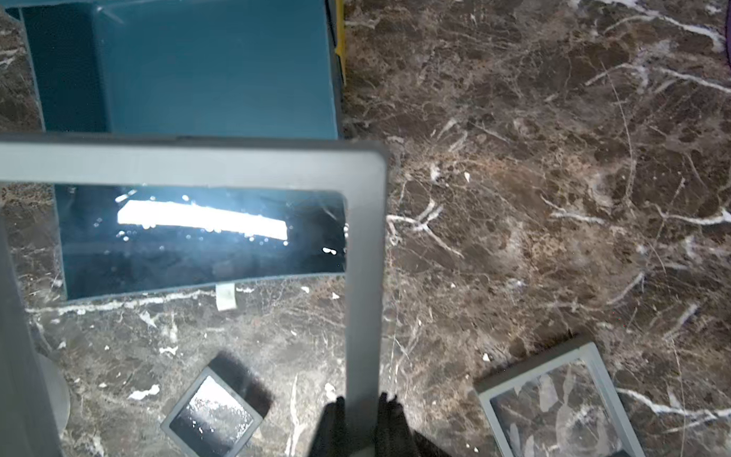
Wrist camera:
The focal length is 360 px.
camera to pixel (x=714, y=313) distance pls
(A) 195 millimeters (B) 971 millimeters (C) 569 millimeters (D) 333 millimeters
D
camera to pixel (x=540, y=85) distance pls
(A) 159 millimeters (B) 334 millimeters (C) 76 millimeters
B
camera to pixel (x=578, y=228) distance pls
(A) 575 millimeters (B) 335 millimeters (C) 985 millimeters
B
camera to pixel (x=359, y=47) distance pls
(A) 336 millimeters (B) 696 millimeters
A
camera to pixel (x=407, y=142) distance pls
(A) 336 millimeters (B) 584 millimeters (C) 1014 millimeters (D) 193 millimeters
A
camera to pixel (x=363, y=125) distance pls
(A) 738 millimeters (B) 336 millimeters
B
